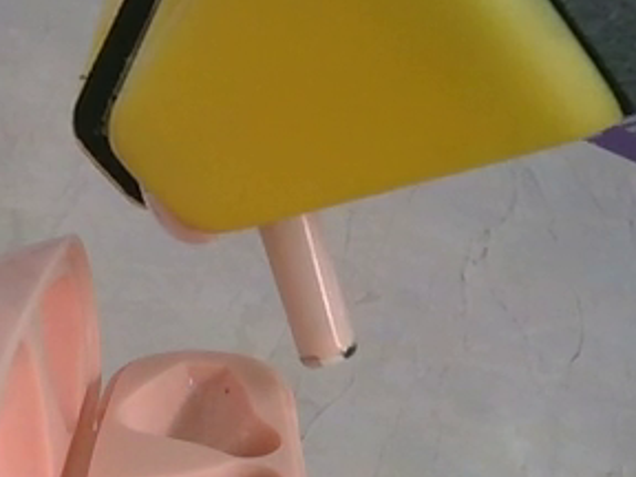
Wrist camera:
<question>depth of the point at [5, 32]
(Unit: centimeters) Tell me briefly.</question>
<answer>It's roughly 50.0 cm from the lens.</answer>
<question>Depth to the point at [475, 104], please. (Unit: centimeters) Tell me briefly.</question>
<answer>Estimated at 6.9 cm.</answer>
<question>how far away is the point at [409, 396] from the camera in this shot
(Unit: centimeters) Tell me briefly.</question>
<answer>I'd say 39.9 cm.</answer>
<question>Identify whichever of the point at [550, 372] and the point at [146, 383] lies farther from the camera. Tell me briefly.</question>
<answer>It would be the point at [550, 372].</answer>
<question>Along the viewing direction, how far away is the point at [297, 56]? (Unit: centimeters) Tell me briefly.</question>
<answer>Close to 6.9 cm.</answer>
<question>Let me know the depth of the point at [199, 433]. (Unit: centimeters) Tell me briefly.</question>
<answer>9.2 cm or so.</answer>
